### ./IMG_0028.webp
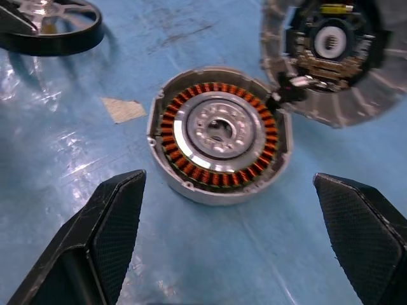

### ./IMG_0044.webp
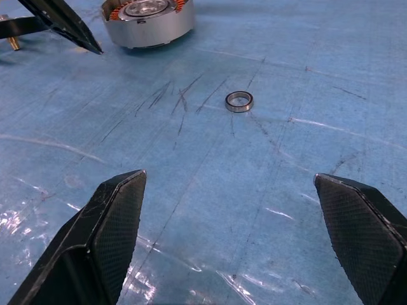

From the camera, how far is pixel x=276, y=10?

27.8 cm

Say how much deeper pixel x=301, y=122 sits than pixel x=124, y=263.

8.6 cm

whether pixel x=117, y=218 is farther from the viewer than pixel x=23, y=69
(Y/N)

N

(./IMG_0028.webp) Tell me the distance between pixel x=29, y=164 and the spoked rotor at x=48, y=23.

10.5 cm

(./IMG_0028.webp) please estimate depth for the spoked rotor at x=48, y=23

18.4 cm

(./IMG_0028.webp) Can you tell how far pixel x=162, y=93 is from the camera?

16.7 cm

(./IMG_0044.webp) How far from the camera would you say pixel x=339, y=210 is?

8.5 cm

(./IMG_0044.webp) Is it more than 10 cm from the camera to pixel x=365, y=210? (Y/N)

N

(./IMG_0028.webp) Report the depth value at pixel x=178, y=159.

15.5 cm

